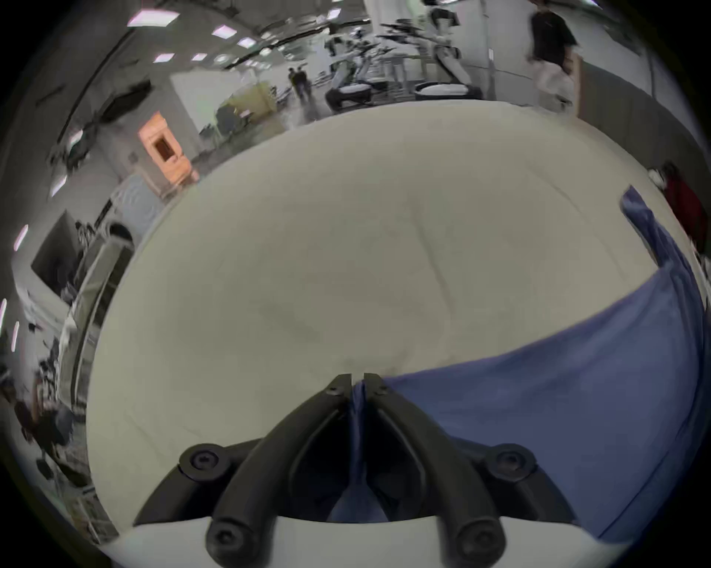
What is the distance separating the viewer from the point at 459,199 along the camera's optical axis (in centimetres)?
20.0

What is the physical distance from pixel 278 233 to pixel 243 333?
127 millimetres

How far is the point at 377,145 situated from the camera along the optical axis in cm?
32.5

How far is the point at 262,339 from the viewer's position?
0.546 ft

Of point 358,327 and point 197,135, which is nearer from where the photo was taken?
point 358,327

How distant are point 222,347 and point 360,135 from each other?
0.459 metres

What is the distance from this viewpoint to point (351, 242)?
7.91 inches

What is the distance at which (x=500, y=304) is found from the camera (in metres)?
0.132

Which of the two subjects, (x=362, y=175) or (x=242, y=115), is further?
(x=242, y=115)

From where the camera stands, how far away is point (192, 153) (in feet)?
13.514

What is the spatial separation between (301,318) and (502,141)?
0.448 metres

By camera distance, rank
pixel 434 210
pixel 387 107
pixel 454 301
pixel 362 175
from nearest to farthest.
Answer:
pixel 454 301 → pixel 434 210 → pixel 362 175 → pixel 387 107

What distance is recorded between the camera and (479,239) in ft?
0.548

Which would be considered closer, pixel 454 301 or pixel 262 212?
pixel 454 301

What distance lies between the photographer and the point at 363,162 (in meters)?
0.295

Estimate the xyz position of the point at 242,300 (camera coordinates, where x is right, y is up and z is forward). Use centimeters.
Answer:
(-11.8, -1.6, 19.8)

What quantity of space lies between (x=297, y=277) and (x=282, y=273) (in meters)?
0.020

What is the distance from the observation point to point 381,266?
0.580 ft

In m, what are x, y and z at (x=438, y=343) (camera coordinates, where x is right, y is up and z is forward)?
(0.055, -0.040, 0.130)

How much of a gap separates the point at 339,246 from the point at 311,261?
1.21 inches

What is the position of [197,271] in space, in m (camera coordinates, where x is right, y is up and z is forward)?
(-0.235, 0.019, 0.255)

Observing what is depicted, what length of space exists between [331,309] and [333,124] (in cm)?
59.8

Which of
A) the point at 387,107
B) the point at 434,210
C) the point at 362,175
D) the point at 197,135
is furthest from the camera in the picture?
the point at 197,135
